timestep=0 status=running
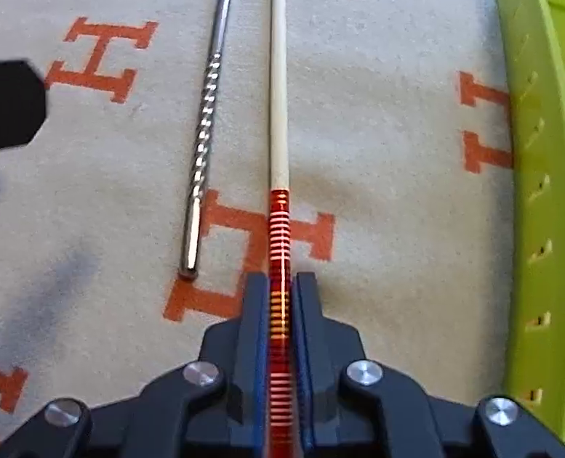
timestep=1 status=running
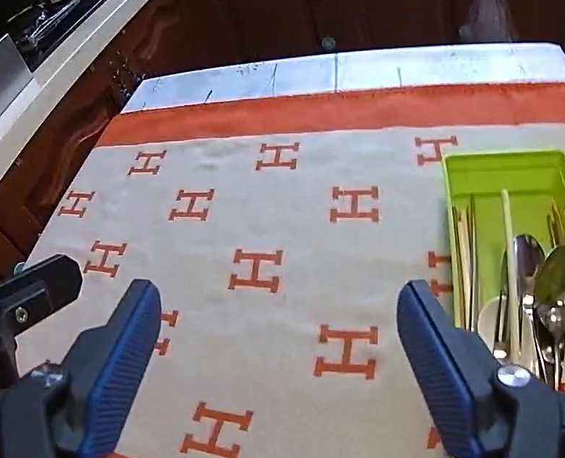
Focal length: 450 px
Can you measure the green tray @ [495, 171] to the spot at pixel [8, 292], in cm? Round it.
38 centimeters
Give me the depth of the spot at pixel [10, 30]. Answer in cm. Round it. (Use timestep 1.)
75 centimeters
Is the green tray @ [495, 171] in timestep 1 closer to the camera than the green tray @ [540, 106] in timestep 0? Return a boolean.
false
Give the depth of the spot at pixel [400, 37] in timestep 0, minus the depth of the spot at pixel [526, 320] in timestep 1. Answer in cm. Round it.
-12 centimeters
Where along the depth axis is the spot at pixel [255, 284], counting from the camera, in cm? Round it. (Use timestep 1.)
39 centimeters
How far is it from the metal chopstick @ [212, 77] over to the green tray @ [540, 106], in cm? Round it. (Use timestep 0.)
12 centimeters
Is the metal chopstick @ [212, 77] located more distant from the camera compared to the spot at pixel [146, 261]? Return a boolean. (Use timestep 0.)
true
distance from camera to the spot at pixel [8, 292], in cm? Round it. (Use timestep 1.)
13 centimeters
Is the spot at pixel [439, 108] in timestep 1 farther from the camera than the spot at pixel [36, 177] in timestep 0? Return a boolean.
true
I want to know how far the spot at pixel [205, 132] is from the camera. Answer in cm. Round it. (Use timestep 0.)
15 centimeters
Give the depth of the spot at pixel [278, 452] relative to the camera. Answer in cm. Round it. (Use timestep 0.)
11 centimeters
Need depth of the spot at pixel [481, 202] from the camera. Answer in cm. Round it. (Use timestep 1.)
38 centimeters
